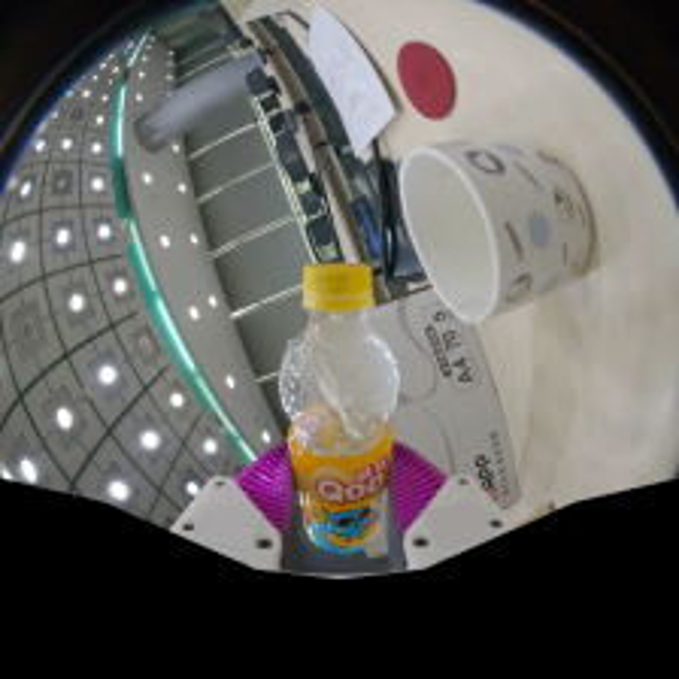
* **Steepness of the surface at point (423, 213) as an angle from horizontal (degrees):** 73 degrees
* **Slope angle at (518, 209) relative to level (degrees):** 89 degrees
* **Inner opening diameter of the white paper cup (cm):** 9 cm
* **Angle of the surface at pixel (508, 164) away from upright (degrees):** 2 degrees
